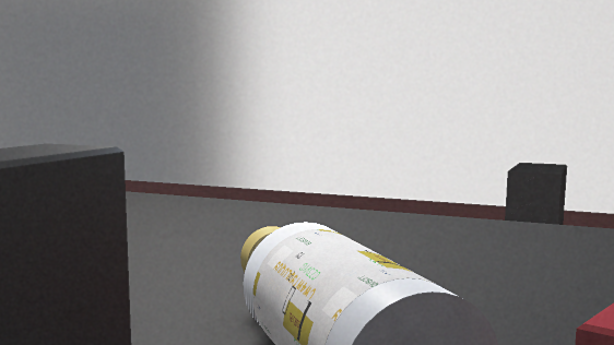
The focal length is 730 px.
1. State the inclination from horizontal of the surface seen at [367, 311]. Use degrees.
39
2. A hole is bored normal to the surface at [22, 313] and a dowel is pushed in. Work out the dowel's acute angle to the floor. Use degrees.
0
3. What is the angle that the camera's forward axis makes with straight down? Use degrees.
83
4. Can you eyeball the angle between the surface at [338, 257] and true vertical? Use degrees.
75
